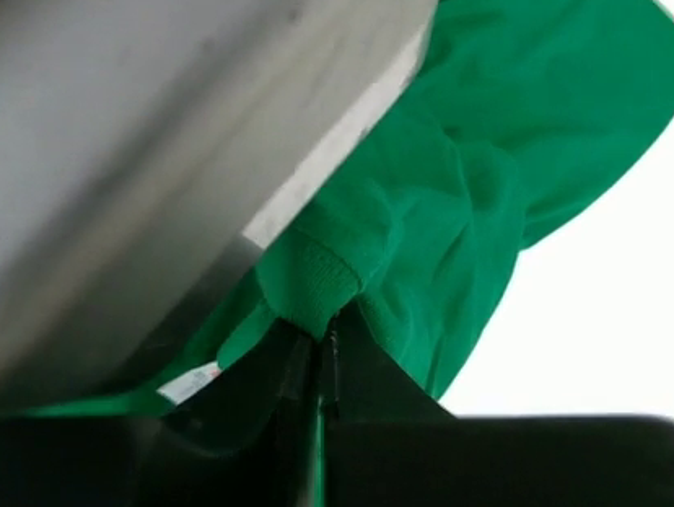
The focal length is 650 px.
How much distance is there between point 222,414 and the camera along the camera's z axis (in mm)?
80

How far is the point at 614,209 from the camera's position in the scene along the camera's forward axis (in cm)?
40.2

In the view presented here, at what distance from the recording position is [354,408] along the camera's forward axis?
8.1 cm

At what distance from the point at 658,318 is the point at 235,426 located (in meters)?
0.401

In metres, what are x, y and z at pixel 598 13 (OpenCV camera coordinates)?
(0.162, -0.148, 0.385)

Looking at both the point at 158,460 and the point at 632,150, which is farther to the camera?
the point at 632,150

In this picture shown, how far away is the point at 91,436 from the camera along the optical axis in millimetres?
35

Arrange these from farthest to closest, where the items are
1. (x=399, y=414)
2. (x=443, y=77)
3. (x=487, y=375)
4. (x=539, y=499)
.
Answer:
(x=487, y=375)
(x=443, y=77)
(x=399, y=414)
(x=539, y=499)

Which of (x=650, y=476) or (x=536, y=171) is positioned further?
(x=536, y=171)

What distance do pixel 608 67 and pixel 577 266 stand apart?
12.5cm

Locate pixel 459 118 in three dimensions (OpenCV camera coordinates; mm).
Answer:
(68, -75, 352)

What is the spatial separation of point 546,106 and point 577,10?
0.208 feet

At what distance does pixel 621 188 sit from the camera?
0.404 meters

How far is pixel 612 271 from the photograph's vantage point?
401mm

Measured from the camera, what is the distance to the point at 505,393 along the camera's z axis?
14.78 inches

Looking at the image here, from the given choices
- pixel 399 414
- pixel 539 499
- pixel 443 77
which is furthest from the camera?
pixel 443 77

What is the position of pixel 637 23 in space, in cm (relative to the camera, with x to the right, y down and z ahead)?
(19.3, -14.7, 39.9)

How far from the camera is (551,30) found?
0.371m

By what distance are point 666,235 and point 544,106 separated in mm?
126

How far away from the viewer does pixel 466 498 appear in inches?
1.25

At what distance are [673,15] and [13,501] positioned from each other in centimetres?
47.7

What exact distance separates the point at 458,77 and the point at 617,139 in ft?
0.393
